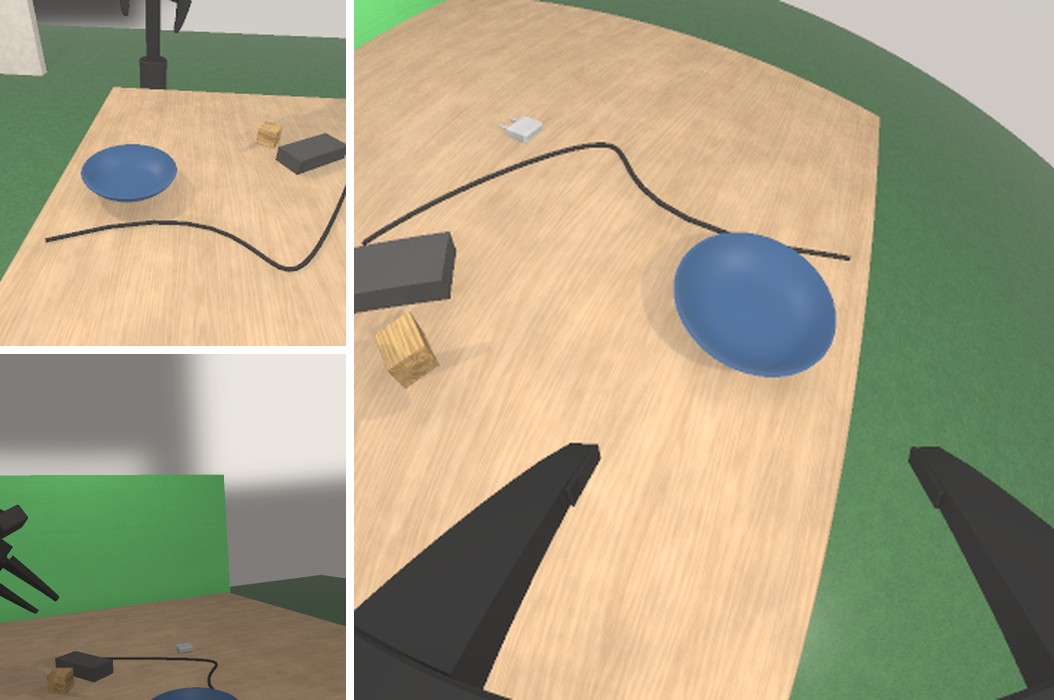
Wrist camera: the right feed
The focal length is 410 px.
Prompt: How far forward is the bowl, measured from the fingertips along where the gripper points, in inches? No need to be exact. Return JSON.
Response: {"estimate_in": 12}

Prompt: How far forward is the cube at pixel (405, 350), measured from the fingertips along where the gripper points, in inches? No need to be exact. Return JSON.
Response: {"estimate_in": 5}

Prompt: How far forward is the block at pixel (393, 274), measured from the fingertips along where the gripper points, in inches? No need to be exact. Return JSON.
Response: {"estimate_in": 7}

